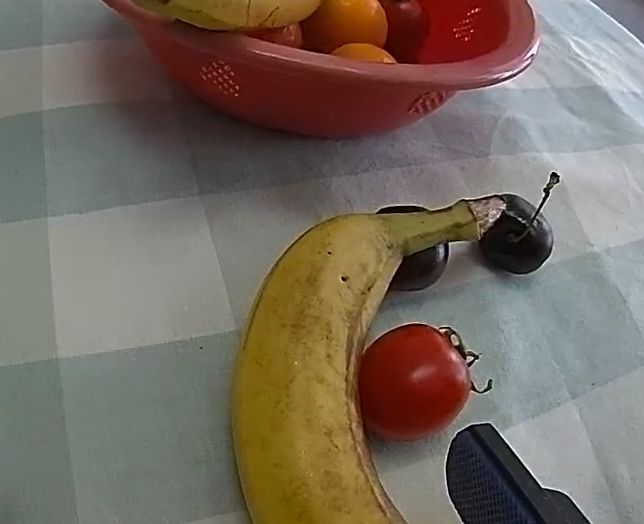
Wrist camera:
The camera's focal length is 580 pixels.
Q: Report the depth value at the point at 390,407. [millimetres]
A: 148
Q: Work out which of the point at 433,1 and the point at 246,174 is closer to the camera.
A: point at 246,174
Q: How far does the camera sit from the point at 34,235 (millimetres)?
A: 172
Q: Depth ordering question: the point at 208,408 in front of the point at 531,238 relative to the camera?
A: Yes.
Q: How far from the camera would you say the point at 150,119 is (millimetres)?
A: 215
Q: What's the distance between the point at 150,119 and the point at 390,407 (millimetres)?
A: 143
